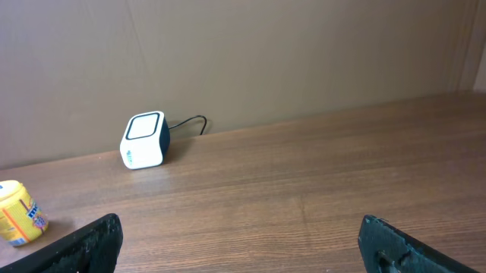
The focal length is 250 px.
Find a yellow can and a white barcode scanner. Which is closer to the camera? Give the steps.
Yellow can: at (24, 223), depth ≈ 37.8 cm
White barcode scanner: at (146, 140), depth ≈ 52.4 cm
Depths: 37.8 < 52.4
Answer: yellow can
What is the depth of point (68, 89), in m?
0.612
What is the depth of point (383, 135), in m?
0.483
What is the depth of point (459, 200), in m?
0.311
